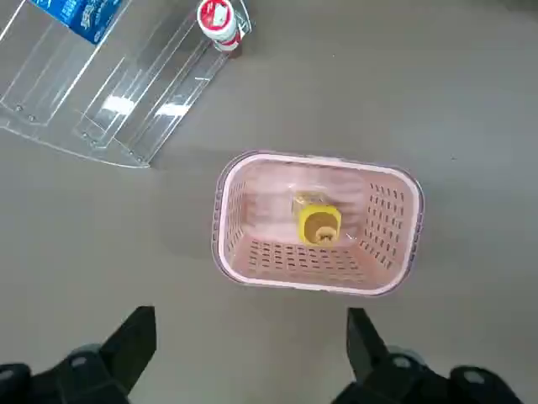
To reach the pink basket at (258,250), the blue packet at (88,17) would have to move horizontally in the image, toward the right.
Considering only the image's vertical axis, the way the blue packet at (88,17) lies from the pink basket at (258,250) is up.
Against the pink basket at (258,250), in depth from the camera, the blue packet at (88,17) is closer.
